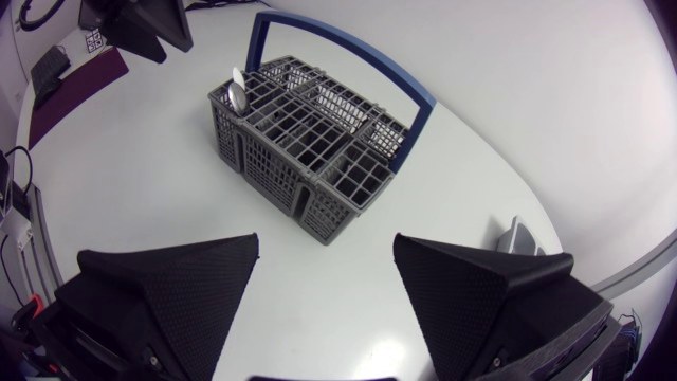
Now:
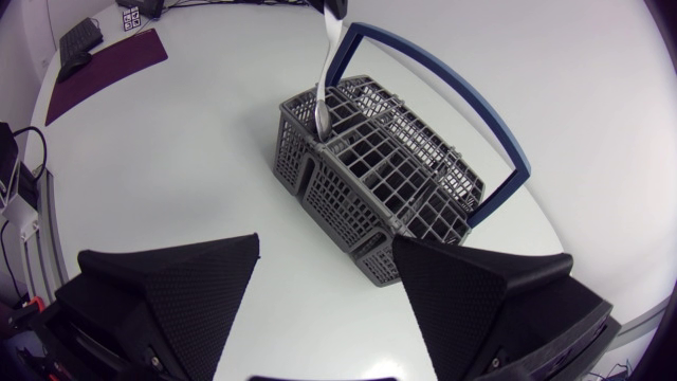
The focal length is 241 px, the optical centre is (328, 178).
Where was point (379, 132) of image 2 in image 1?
[294, 101]
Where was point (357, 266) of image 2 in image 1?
[301, 227]
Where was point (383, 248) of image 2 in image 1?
[311, 202]
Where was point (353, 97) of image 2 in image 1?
[275, 77]
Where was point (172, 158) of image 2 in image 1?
[136, 159]
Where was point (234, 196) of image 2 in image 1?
[188, 181]
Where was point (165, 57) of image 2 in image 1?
[126, 71]
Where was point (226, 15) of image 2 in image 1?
hidden
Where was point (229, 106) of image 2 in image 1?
[180, 106]
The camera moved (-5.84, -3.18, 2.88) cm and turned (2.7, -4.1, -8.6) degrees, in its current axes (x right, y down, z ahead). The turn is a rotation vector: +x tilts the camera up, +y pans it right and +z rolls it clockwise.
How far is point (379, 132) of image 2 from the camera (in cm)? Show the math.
Match in image 1: (294, 101)
Lens distortion: small
Without the rotation = (294, 101) rotated by (-2.7, 4.1, 8.6) degrees = (323, 111)
Disparity in x = 323 − 379 = -56 px
Pixels from centre = 323 − 328 = -5 px
Depth = (focal length × move right − pixels from centre × move ahead) ÷ disparity = (241 × (-5.84) − (-5) × 2.88) ÷ (-56) = (-1407.44 − (-14.4)) ÷ (-56) = -1393.04 ÷ (-56) = 24.9 cm
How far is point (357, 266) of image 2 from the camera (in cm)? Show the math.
Match in image 1: (301, 227)
Lens distortion: small
Without the rotation = (301, 227) rotated by (-2.7, 4.1, 8.6) degrees = (310, 235)
Disparity in x = 310 − 357 = -47 px
Pixels from centre = 310 − 328 = -18 px
Depth = (focal length × move right − pixels from centre × move ahead) ÷ disparity = (241 × (-5.84) − (-18) × 2.88) ÷ (-47) = (-1407.44 − (-51.84)) ÷ (-47) = -1355.6 ÷ (-47) = 28.8 cm
